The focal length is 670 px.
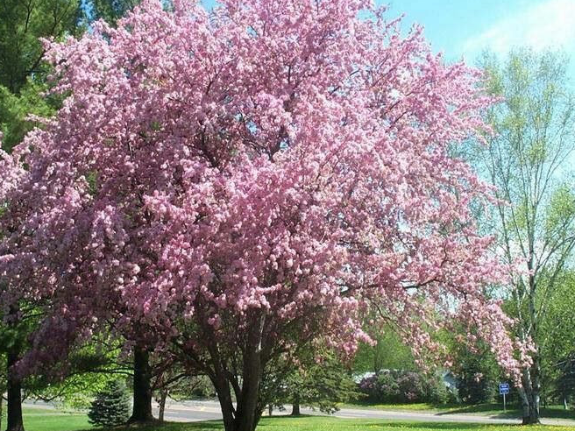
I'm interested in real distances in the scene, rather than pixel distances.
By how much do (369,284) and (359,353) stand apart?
3419 cm

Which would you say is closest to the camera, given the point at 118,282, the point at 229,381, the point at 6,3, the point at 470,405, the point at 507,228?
the point at 118,282

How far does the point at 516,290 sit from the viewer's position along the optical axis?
26.8m

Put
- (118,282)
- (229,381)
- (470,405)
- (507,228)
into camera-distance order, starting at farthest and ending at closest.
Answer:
(470,405) > (507,228) > (229,381) > (118,282)

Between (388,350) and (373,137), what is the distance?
4377cm

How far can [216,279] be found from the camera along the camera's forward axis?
1101 centimetres

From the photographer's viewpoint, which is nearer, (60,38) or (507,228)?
(60,38)

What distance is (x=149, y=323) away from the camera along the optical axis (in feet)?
37.5

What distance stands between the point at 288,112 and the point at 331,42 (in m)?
1.73

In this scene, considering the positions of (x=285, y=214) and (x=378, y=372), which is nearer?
(x=285, y=214)

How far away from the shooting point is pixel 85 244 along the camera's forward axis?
35.0ft

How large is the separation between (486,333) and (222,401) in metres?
5.52

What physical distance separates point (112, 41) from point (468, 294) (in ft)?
27.0

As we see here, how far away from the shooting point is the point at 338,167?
11125 millimetres

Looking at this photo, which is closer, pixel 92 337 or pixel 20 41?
pixel 92 337

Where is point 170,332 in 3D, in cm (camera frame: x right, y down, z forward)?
(-203, 203, 1157)

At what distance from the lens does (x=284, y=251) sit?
998 cm

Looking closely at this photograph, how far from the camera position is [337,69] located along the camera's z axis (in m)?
12.7

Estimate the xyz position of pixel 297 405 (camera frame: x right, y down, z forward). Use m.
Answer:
(0.49, 9.18, 32.24)

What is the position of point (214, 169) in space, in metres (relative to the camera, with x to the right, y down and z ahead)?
(-1.20, -0.76, 11.02)

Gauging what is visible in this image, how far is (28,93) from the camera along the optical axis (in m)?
17.8

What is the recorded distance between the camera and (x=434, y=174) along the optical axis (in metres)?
13.2

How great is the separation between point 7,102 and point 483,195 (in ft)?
37.5
